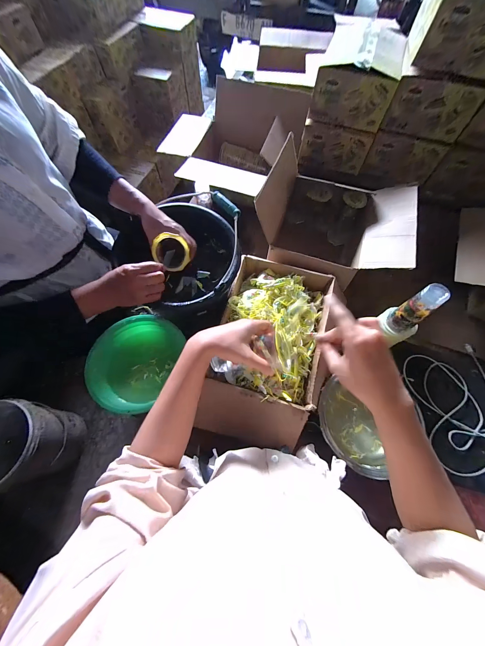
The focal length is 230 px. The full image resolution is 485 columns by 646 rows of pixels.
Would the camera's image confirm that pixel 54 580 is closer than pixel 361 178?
Yes

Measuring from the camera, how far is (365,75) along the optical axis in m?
0.685

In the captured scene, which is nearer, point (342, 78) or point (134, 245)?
point (134, 245)

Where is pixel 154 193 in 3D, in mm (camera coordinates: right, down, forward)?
(-559, -823, 1493)

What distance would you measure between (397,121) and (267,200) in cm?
57.8

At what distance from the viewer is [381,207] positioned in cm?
68.1

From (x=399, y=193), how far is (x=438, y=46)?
1.188 feet

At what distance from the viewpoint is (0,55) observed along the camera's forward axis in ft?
1.211

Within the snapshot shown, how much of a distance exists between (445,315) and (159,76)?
192.6cm

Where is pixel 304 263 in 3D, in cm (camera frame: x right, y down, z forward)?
(15.9, -15.3, 60.8)

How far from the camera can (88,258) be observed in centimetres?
51.3

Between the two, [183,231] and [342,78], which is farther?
[342,78]

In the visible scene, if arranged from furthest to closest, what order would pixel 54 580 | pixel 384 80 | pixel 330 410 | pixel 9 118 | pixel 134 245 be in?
pixel 384 80 > pixel 330 410 > pixel 134 245 > pixel 9 118 > pixel 54 580

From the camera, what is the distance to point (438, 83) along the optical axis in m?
0.671

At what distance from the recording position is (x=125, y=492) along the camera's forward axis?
243 mm

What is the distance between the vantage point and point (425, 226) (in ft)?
2.641

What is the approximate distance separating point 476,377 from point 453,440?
0.699 feet

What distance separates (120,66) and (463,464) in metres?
2.234

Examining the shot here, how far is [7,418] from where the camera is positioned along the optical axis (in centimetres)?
97.7

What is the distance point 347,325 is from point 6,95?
0.576m

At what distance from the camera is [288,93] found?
76.8 centimetres

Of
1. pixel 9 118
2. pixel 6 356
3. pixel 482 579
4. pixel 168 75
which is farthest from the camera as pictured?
pixel 168 75

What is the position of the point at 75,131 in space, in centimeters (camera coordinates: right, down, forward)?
(-33.3, -38.2, 46.7)
